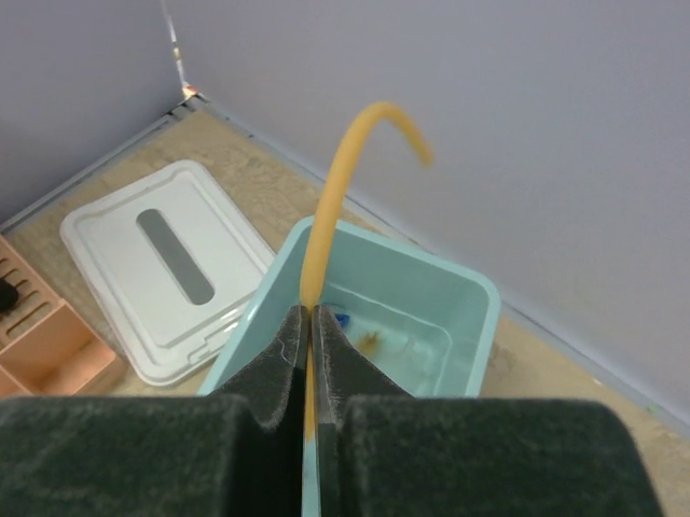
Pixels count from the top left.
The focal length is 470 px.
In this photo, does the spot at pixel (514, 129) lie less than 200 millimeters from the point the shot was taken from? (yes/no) no
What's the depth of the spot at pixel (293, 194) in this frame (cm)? 67.8 centimeters
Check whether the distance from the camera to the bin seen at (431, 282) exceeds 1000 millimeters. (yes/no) no
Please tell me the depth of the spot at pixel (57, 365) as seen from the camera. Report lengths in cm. 50.8 centimeters
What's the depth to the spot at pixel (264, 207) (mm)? 661 millimeters
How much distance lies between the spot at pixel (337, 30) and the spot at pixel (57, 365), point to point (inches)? 19.2 inches
